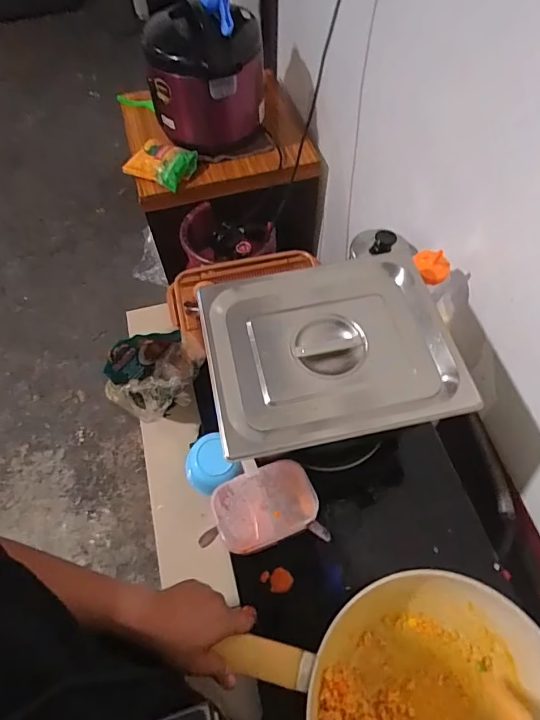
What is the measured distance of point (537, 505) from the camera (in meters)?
0.70

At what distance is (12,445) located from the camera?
4.704 ft

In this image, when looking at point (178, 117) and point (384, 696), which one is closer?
point (384, 696)

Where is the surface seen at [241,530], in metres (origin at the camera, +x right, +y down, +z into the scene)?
(-0.036, 0.220, 0.578)

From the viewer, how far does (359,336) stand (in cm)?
61.6

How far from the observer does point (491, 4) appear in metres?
0.89

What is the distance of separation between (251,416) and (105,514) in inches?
39.05

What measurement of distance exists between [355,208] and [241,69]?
42.4cm

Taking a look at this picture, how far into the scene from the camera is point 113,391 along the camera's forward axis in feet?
2.29

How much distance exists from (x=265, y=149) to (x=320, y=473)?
36.89 inches

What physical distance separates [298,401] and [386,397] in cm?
11.5

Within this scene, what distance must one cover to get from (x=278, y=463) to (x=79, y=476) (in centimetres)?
100.5

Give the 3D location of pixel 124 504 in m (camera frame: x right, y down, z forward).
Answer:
(-0.439, 0.438, 1.351)

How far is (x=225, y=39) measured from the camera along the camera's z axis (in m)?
1.05

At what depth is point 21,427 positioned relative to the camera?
1.46m

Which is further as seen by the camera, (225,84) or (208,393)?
(225,84)

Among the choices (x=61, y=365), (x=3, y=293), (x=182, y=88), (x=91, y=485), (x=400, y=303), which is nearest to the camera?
(x=400, y=303)

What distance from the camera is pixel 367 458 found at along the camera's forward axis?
711 millimetres

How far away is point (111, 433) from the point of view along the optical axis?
4.781 ft

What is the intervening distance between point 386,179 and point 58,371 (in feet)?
4.04

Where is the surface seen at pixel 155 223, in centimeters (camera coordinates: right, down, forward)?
(-33.7, -40.1, 131.4)

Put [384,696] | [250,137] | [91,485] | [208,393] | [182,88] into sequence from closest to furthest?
[384,696]
[208,393]
[182,88]
[250,137]
[91,485]
